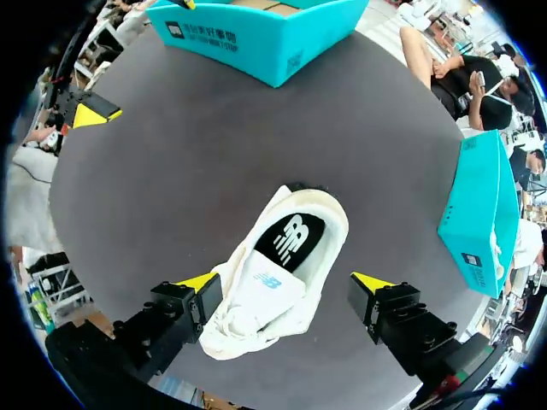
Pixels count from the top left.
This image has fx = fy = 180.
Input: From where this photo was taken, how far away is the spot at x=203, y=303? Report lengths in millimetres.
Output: The camera is 74 millimetres from the spot at x=203, y=303.
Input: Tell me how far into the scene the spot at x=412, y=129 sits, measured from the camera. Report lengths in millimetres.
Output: It's about 270 millimetres away.
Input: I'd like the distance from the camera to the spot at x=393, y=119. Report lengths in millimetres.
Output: Looks like 265 millimetres.
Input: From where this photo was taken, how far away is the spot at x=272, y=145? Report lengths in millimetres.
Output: 247 millimetres from the camera.
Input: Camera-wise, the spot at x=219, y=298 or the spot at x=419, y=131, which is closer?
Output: The spot at x=219, y=298 sits closer.
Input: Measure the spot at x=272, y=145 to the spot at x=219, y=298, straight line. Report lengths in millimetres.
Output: It's about 211 millimetres.
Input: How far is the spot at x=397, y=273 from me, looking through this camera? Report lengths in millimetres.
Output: It's about 269 millimetres away.
